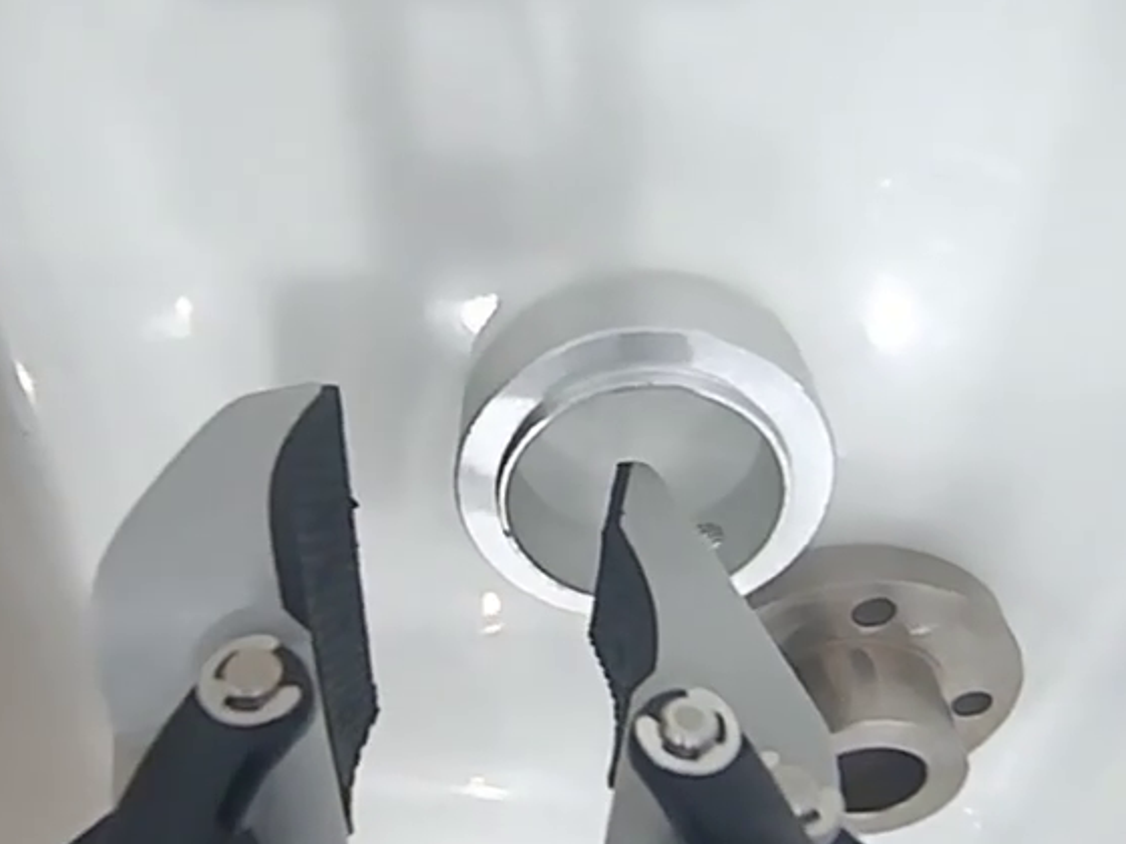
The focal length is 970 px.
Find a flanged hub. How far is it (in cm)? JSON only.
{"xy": [909, 656], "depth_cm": 14.1}
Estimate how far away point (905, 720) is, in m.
0.14
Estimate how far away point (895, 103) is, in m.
0.10
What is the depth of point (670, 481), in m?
0.13
